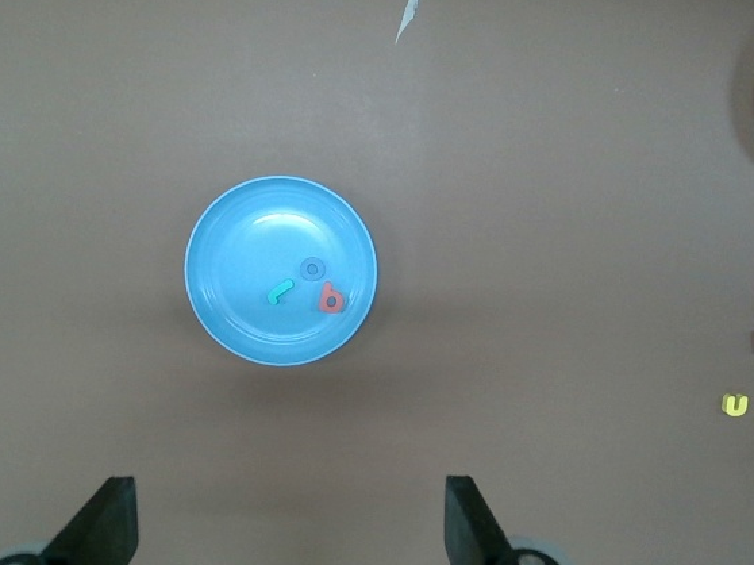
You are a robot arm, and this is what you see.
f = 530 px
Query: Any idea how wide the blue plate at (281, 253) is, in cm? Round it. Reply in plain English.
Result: The blue plate at (281, 253) is roughly 20 cm across.
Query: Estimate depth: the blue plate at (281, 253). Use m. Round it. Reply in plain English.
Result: In this image, the depth of the blue plate at (281, 253) is roughly 0.55 m.
